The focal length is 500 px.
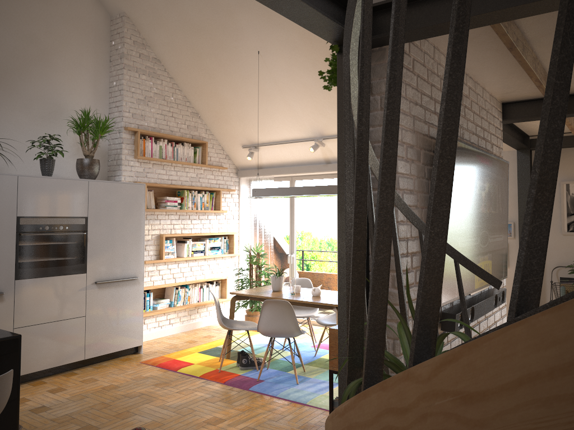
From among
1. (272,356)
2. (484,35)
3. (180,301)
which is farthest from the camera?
(180,301)

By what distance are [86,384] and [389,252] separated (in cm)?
454

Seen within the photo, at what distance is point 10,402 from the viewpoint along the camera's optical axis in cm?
284

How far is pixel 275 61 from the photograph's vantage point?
6033 mm

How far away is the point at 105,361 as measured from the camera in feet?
18.0

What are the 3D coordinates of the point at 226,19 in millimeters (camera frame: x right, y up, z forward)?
(-707, 2045, 5830)

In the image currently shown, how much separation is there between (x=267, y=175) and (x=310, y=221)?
3.20 feet

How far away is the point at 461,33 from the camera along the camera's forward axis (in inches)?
33.4

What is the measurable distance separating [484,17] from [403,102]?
1.58 ft

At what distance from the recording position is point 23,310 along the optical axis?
15.4 ft

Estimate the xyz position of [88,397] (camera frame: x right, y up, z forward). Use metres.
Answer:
(-1.75, -1.80, 4.39)

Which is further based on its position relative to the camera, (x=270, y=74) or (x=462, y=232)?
(x=270, y=74)

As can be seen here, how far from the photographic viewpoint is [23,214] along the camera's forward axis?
4737mm

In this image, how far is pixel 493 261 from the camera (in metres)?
3.23

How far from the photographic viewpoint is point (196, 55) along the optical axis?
6459 millimetres

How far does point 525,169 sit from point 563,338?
5378 mm

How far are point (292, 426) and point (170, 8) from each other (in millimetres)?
4836

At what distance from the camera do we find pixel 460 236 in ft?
8.62

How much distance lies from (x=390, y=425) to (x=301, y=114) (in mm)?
5873

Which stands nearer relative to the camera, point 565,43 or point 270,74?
point 565,43

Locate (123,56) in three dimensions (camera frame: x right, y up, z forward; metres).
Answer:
(-2.09, 1.75, 6.33)

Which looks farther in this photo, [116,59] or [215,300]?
[116,59]

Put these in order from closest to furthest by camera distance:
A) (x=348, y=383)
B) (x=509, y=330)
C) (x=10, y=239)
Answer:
(x=509, y=330)
(x=348, y=383)
(x=10, y=239)
